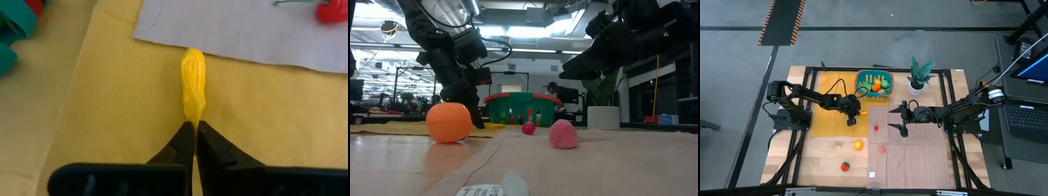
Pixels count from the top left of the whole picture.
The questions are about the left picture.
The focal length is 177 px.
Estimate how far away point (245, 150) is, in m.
0.107
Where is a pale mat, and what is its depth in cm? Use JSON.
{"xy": [245, 27], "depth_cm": 12.9}
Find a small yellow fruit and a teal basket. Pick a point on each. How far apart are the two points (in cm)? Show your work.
Small yellow fruit: at (193, 81), depth: about 10.6 cm
Teal basket: at (13, 32), depth: about 11.7 cm
Offset across the image: about 12.5 cm
Depth offset = 11.7 - 10.6 = 1.1 cm
Straight-line distance = sqrt(offset across the image^2 + depth offset^2) = sqrt(12.5^2 + 1.1^2) = 12.5 cm
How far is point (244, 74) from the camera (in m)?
0.120
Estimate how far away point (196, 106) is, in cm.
10.4
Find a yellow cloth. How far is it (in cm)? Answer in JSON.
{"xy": [108, 109], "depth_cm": 11.0}
